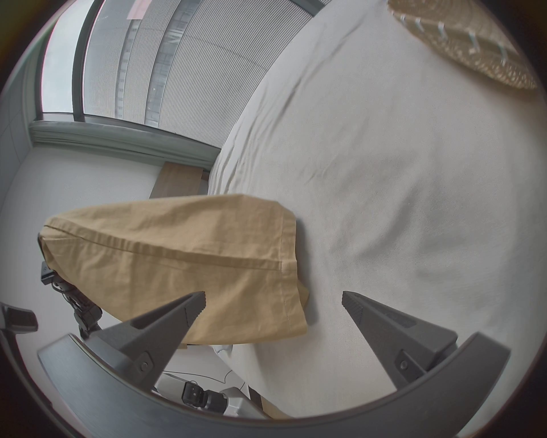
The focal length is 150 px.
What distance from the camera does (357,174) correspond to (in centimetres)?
16.6

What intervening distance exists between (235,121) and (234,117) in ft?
0.124

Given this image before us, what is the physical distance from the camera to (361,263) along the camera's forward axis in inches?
5.76

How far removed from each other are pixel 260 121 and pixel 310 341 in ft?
2.113

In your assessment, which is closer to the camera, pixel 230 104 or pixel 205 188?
pixel 230 104

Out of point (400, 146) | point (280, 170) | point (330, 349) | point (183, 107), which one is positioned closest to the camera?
point (400, 146)

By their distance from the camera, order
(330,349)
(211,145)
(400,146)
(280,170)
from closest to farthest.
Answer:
1. (400,146)
2. (330,349)
3. (280,170)
4. (211,145)

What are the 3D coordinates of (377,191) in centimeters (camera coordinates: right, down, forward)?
(11.8, -3.2, 14.3)

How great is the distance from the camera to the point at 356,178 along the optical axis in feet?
0.548

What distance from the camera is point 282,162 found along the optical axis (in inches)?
12.62

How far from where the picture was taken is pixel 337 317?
0.154 metres

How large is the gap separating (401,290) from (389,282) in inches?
0.56

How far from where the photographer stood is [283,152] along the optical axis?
32.5cm

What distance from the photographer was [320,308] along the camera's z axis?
0.178 metres

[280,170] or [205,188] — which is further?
[205,188]

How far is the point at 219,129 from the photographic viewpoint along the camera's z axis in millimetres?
1162

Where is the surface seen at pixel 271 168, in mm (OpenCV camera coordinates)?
(-4, -131, 361)

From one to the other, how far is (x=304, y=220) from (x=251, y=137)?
0.468m

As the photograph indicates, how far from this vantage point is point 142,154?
1.010 m

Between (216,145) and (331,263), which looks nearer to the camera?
(331,263)

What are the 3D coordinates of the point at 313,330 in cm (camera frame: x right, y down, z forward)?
(5.9, 15.7, 17.6)

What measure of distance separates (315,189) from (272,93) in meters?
0.527

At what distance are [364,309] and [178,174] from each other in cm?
154.1
